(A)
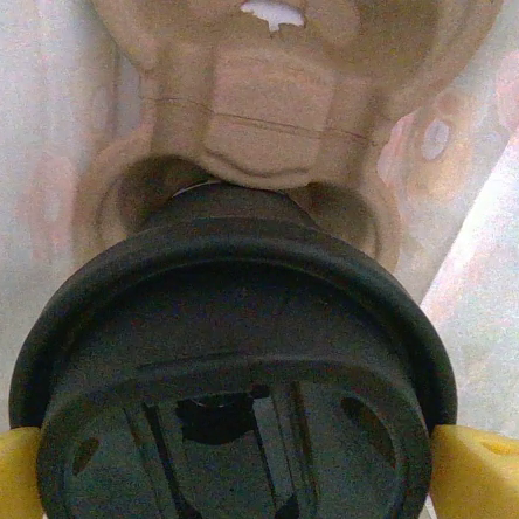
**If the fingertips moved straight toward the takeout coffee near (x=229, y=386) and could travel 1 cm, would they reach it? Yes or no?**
no

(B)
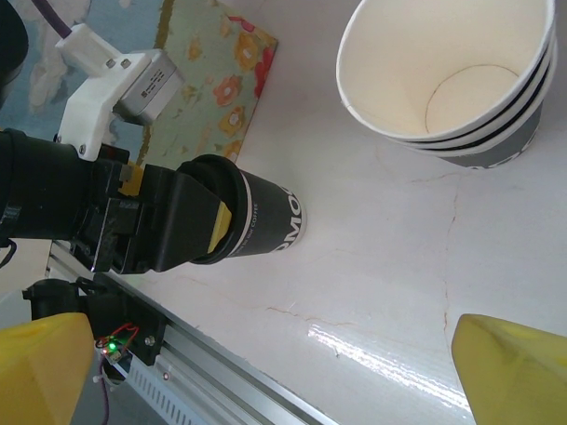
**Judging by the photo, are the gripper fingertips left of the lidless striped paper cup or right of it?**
left

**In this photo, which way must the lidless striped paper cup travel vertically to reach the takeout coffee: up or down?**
down

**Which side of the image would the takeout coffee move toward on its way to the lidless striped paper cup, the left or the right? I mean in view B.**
right

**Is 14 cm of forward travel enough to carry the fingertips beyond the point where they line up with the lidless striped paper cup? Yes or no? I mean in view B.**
no

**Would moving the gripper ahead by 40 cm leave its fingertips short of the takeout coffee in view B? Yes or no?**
no

